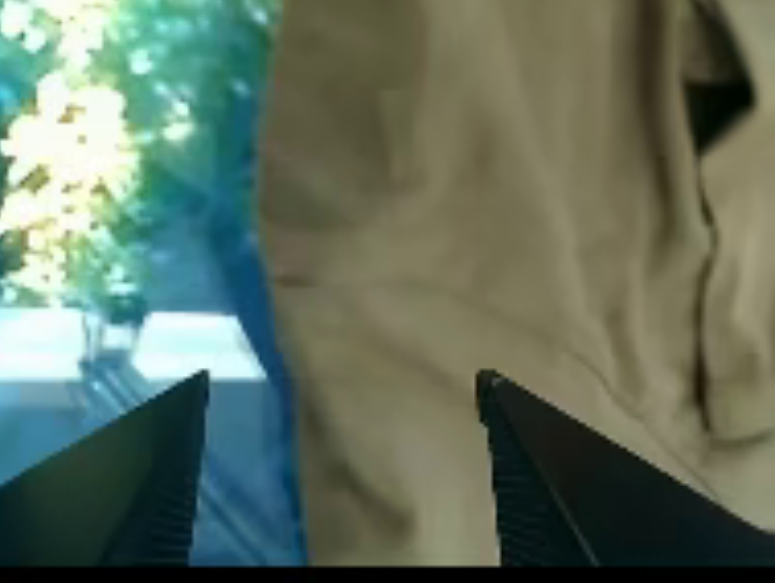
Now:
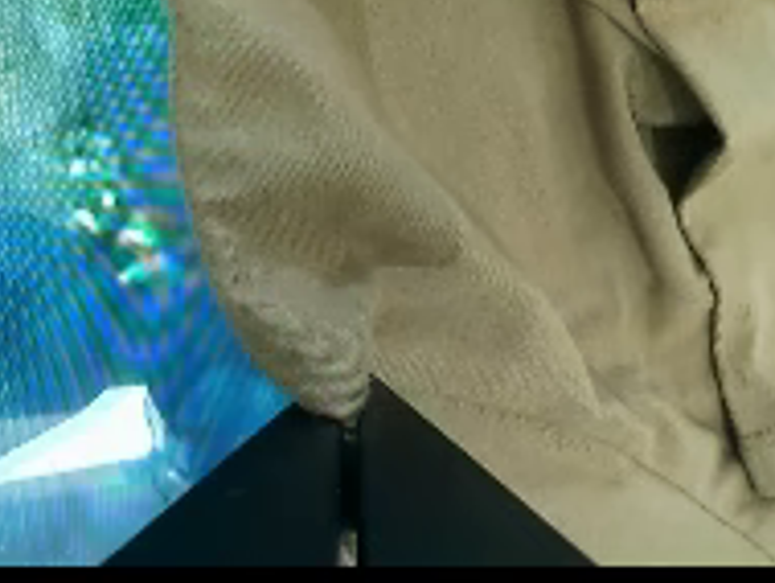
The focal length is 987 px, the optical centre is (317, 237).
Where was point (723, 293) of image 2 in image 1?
[721, 247]
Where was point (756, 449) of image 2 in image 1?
[721, 395]
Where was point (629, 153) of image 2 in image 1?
[672, 101]
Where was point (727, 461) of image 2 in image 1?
[689, 403]
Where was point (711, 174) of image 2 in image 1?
[735, 134]
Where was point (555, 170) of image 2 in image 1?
[607, 102]
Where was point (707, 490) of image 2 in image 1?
[665, 424]
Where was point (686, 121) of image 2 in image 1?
[723, 81]
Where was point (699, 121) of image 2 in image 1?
[735, 82]
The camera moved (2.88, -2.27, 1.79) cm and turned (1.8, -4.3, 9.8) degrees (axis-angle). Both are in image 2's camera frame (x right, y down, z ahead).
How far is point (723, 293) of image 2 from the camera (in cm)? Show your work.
In image 1: (721, 247)
Lens distortion: small
Corrected for the turn = (721, 247) rotated by (-1.8, 4.3, -9.8) degrees = (808, 201)
Disparity in y = 201 − 293 = -92 px
Pixels from centre = 201 − 237 = -36 px
Depth = (focal length × move down − pixels from centre × move ahead) / disparity = (987 × (-2.27) − (-36) × 1.79) / (-92) = (-2240.49 − (-64.44)) / (-92) = -2176.05 / (-92) = 23.7 cm
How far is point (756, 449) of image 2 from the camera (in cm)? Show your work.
In image 1: (721, 395)
Lens distortion: small
Corrected for the turn = (721, 395) rotated by (-1.8, 4.3, -9.8) degrees = (837, 352)
Disparity in y = 352 − 449 = -97 px
Pixels from centre = 352 − 237 = 115 px
Depth = (focal length × move down − pixels from centre × move ahead) / disparity = (987 × (-2.27) − 115 × 1.79) / (-97) = (-2240.49 − 205.85) / (-97) = -2446.34 / (-97) = 25.2 cm
